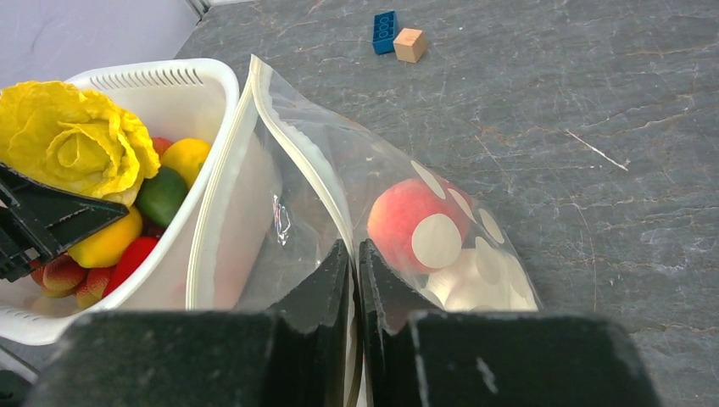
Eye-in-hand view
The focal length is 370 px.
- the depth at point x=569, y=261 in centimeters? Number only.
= 30.9
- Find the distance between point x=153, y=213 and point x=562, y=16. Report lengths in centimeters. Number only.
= 53.5
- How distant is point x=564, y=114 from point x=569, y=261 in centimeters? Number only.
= 16.3
